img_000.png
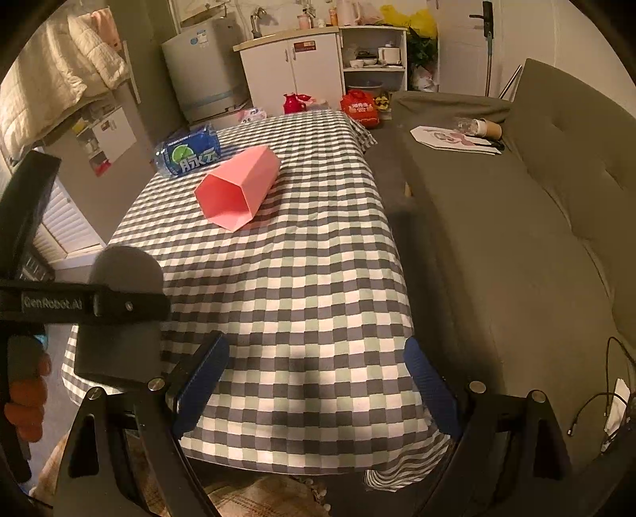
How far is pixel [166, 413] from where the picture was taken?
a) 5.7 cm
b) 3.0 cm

a

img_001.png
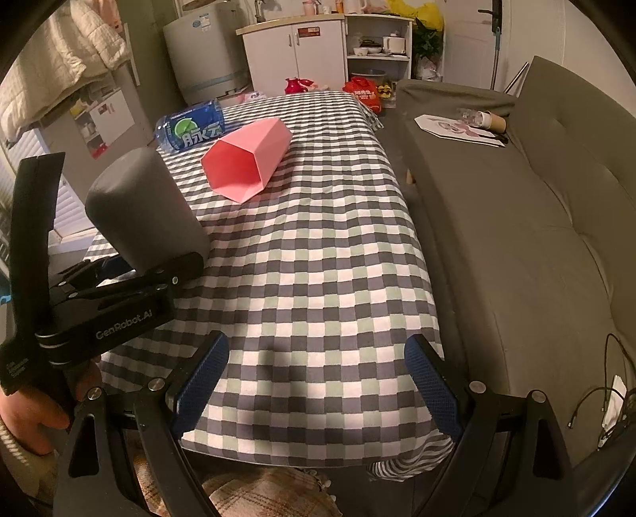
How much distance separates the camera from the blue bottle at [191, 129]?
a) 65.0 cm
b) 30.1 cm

b

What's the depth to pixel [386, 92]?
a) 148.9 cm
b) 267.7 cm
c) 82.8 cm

a

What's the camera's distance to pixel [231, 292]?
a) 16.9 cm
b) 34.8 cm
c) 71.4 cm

a

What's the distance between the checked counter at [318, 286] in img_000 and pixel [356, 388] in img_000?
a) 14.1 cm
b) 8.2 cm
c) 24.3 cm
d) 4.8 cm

b

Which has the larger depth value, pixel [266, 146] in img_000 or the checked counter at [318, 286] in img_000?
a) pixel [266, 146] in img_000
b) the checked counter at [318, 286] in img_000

a

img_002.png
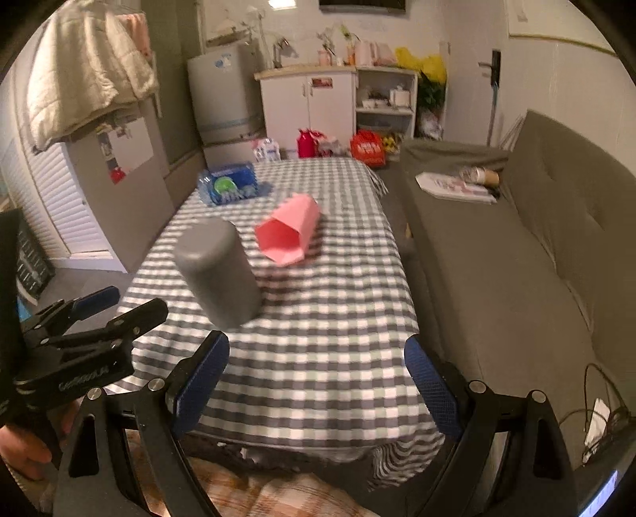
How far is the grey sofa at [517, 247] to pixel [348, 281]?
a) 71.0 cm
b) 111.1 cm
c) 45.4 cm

a

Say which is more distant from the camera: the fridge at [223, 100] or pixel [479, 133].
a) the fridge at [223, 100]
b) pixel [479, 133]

a

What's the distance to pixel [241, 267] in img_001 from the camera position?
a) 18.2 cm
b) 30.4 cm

a

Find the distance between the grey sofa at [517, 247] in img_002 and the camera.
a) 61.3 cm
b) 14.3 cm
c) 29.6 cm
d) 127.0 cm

a

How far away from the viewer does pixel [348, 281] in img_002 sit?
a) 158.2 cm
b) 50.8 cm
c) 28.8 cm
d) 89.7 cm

c

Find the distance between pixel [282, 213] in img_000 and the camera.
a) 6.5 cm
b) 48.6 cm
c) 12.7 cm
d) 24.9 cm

d

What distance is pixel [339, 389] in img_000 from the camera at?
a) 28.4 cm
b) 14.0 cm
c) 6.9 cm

b

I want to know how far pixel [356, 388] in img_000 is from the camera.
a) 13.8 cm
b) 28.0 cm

a

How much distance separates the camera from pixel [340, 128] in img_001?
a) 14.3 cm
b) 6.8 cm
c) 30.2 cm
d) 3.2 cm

c

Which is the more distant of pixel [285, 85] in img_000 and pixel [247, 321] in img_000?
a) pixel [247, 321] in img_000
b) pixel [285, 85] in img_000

b

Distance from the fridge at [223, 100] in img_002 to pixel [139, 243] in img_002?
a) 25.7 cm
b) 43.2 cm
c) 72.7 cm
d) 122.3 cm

d

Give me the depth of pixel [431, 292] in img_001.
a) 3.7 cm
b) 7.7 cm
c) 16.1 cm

c

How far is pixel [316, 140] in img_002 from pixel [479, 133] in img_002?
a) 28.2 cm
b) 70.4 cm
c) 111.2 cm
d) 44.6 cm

c

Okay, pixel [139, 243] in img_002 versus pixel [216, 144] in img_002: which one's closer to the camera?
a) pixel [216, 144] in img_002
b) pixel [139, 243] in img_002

b

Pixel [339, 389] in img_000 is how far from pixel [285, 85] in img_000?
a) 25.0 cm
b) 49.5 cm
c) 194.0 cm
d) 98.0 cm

c

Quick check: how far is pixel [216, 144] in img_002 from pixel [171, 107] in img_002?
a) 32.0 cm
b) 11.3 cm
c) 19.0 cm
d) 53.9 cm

d

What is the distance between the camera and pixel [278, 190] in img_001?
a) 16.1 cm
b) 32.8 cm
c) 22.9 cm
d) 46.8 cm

c

